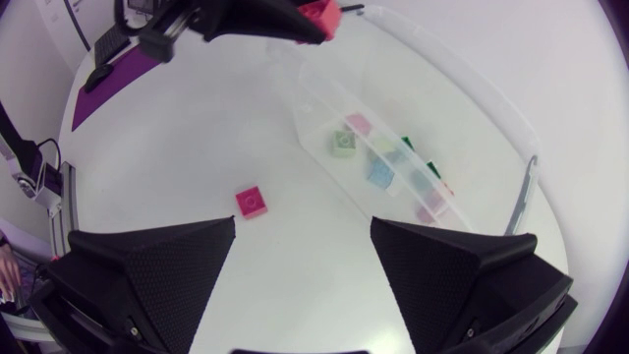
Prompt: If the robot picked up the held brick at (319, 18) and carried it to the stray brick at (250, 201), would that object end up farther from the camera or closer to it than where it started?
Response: Farther.

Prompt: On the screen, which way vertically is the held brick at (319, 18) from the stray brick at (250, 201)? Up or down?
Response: Up.

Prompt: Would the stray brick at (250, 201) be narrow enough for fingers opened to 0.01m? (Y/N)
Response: N.

